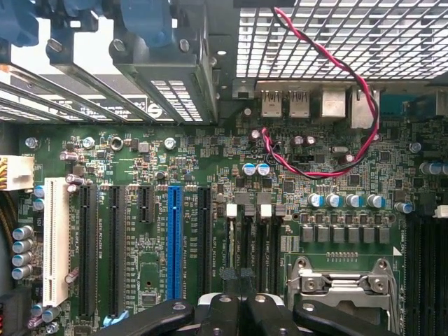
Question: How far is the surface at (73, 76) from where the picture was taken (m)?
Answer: That's 0.099 metres.

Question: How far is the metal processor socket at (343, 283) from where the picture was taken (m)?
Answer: That's 0.186 metres.

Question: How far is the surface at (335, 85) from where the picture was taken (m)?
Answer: That's 0.161 metres.

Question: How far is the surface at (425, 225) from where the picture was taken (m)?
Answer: That's 0.187 metres.

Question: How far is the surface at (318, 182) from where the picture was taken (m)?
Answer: That's 0.192 metres.

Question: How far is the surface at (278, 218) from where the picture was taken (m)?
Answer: That's 0.179 metres.

